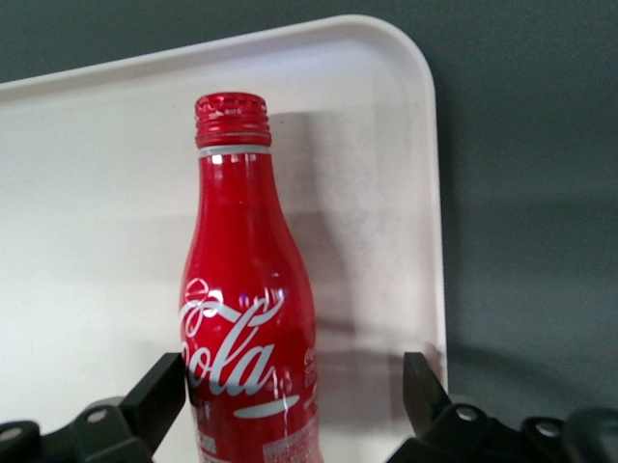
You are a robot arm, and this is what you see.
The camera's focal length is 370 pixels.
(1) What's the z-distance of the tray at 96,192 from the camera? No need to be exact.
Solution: The tray at 96,192 is at a depth of 197 millimeters.
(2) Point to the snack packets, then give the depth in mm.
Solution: I can't tell, because I don't see any snack packets.
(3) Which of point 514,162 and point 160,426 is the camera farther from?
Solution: From the camera's viewpoint, the farther of point 514,162 and point 160,426 is point 514,162.
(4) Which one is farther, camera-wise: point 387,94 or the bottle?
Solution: Between point 387,94 and the bottle, the greater distance from the camera belongs to point 387,94.
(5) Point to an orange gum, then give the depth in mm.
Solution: I don't see the orange gum anywhere in the frame.
